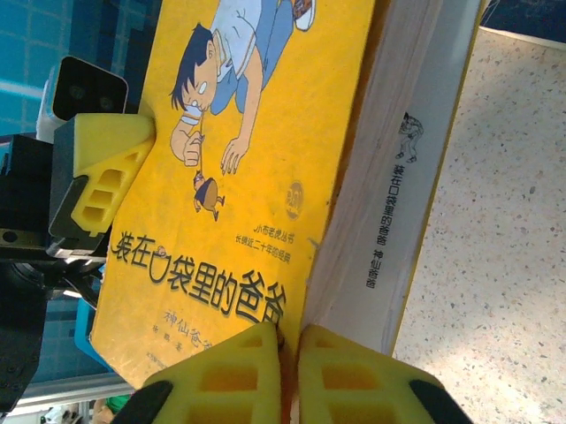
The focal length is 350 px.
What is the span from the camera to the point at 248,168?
114 millimetres

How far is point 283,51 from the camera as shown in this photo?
0.106m

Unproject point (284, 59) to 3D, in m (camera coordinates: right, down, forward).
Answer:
(0.000, -0.048, 0.106)

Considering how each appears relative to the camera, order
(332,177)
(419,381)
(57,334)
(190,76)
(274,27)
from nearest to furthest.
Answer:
(419,381)
(332,177)
(274,27)
(190,76)
(57,334)

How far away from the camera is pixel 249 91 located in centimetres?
11.7

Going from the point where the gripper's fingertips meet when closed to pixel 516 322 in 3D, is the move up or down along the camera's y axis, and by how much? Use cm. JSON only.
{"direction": "down", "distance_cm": 4.0}

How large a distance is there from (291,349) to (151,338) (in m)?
0.085

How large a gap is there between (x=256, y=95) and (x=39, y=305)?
0.804ft

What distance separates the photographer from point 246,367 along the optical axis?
0.233 ft

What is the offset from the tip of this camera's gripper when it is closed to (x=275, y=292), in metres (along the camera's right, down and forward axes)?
(-0.004, -0.013, 0.004)

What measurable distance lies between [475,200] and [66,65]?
0.303 meters

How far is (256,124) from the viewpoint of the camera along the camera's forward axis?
113 mm

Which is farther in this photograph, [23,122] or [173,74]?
[23,122]

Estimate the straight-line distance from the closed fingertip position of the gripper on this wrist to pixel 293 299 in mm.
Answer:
12

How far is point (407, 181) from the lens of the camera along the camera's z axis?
12.8cm

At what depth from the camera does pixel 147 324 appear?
0.484ft

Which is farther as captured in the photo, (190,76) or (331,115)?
(190,76)

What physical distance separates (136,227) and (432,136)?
13.4cm

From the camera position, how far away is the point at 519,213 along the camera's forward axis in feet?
0.797

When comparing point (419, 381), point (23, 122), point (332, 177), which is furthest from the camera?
point (23, 122)

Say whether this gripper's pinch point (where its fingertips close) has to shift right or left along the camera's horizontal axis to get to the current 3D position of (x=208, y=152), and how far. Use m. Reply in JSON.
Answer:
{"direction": "left", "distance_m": 0.030}

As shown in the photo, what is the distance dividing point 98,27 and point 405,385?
1.888ft

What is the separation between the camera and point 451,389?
272 millimetres

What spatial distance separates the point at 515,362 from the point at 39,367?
70.4cm

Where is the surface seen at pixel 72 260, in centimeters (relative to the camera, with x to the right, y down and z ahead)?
(-12.8, 2.7, 20.6)

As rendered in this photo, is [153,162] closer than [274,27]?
No

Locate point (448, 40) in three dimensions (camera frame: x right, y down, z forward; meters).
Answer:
(0.058, -0.062, 0.122)
